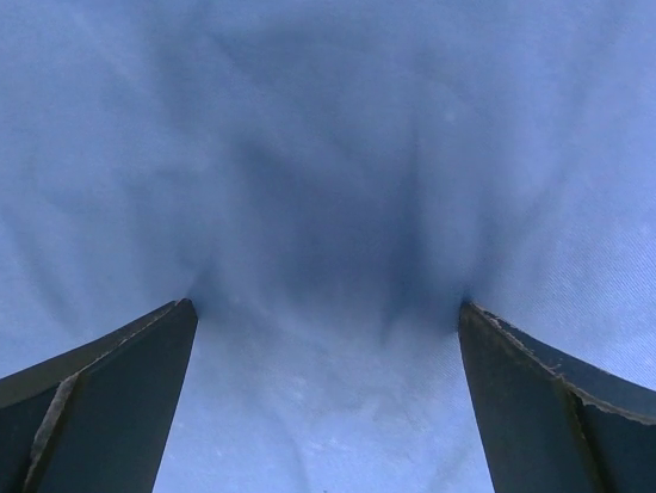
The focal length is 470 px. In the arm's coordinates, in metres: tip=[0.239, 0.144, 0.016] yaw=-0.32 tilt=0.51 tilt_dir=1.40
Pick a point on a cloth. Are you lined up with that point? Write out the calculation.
Cloth: at (327, 145)
Spot straight below the gripper: (326, 305)
Error right in the picture ≈ 0.001 m
Error up in the picture ≈ 0.052 m
Picture right, in the arm's axes = (cos(yaw), sin(yaw)) = (cos(-0.32), sin(-0.32)) = (0.949, -0.315)
Picture up, in the arm's axes = (-sin(yaw), cos(yaw)) = (0.315, 0.949)
Move = error right × picture right + error up × picture up = 0.001 × (0.949, -0.315) + 0.052 × (0.315, 0.949) = (0.017, 0.049) m
New position = tip + move = (0.239, 0.144) + (0.017, 0.049) = (0.256, 0.193) m
Length of the move = √(0.017² + 0.049²) = 0.052 m
Lined up (within 0.02 m)? 0.052 ≥ 0.02, so no
